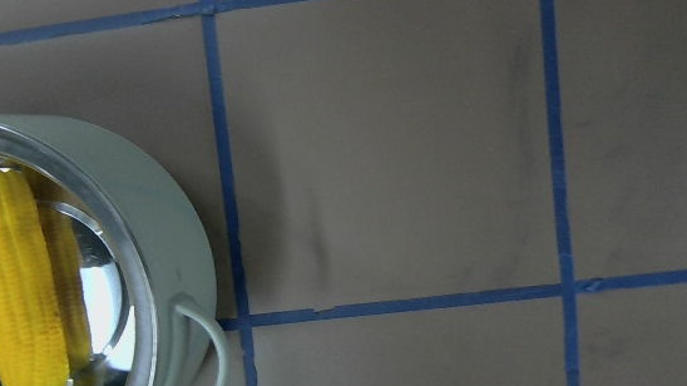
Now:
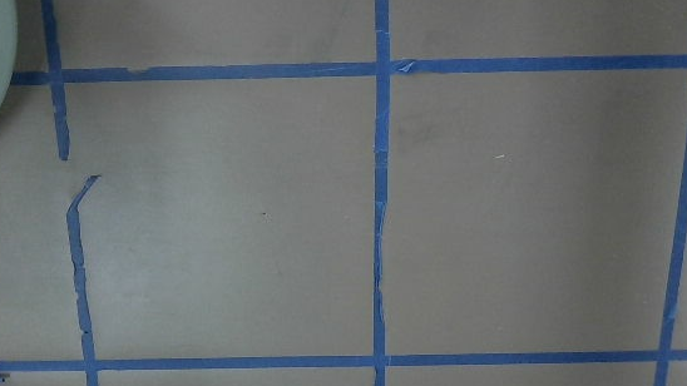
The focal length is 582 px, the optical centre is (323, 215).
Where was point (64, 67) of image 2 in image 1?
[252, 312]
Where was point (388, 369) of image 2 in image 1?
out of view
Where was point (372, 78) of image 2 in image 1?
[558, 299]
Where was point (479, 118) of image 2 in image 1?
[672, 329]
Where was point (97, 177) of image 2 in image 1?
out of view
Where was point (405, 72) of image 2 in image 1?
[591, 290]
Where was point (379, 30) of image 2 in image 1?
[561, 254]
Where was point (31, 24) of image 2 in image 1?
[221, 275]
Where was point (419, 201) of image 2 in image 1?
out of view
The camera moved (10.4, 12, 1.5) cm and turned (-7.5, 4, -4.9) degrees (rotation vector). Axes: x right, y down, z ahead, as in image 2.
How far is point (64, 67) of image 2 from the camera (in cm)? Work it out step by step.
Match in image 1: (252, 312)
Lens distortion: small
With the camera's turn undone = (252, 312) rotated by (7.5, -4, 4.9) degrees = (207, 228)
Shift in y = 228 - 67 = 161 px
Pixels from centre = 228 - 215 = 13 px
Depth = (focal length * move down - pixels from centre * move ahead) / shift = (582 * 12 - 13 * 1.5) / 161 = (6984 - 19.5) / 161 = 6964.5 / 161 = 43.3 cm
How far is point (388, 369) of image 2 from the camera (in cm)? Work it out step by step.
Match in image 1: out of view, so can't triangulate
Depth ~ 49.3 cm
